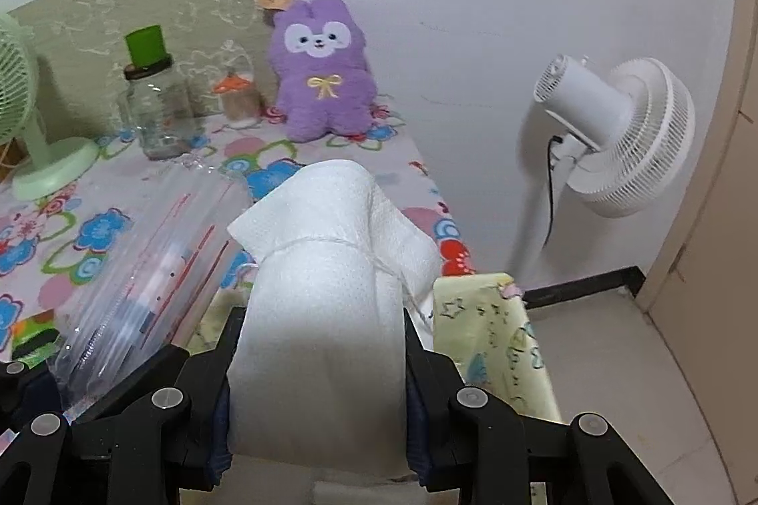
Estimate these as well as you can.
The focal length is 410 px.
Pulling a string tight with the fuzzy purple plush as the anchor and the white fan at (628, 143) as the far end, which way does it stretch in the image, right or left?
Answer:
Right
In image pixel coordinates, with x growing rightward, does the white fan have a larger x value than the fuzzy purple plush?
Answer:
Yes
